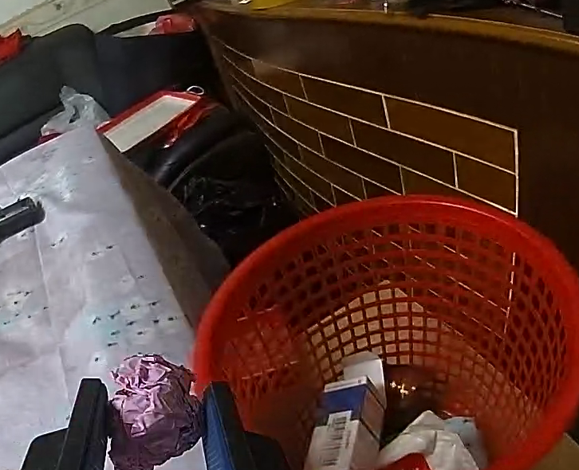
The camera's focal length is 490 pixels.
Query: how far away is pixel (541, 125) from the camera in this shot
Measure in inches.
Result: Maybe 17.3 in.
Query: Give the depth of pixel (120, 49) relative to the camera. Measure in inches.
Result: Close to 48.9 in.
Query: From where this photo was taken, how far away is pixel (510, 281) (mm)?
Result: About 283 mm.
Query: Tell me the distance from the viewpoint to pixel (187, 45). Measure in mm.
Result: Pixel (187, 45) sits about 1308 mm away.
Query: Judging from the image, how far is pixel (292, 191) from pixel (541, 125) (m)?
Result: I'd say 0.736 m.
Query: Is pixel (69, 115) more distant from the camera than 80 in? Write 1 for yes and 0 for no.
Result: 0
